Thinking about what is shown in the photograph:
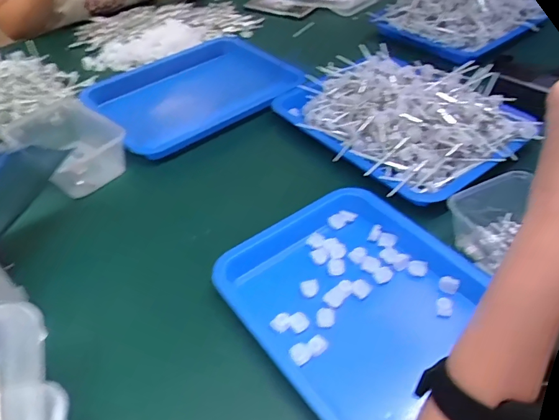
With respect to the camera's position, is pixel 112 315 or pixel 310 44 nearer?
pixel 112 315

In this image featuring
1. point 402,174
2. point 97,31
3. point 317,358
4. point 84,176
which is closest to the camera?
point 317,358

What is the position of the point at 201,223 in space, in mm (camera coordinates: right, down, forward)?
(-127, 22, 738)

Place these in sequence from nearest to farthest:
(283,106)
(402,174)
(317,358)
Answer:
(317,358) < (402,174) < (283,106)

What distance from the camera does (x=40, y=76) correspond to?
0.869 meters

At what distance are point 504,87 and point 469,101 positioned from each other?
0.236 feet

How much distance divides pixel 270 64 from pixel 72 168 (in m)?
0.400

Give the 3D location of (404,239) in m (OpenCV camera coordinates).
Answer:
(0.145, 0.034, 0.522)

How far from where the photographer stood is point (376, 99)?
2.115ft

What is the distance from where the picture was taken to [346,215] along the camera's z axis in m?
0.566

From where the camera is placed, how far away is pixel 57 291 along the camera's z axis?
58.3 cm

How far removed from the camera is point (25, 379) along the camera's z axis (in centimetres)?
35.0

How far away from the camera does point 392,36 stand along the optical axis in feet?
3.115

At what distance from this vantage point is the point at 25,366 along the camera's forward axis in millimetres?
352

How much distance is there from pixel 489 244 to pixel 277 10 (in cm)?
83.0

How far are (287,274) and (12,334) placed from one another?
26.3 centimetres

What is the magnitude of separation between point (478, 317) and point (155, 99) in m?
0.737

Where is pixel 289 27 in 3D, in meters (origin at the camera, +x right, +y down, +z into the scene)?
(0.024, -0.434, 1.075)

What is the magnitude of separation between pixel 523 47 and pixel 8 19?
1.158m

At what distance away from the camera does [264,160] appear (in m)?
0.705

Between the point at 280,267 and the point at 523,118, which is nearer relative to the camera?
the point at 280,267

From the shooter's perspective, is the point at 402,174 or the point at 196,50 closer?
the point at 402,174

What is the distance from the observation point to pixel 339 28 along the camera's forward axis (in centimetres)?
108.0
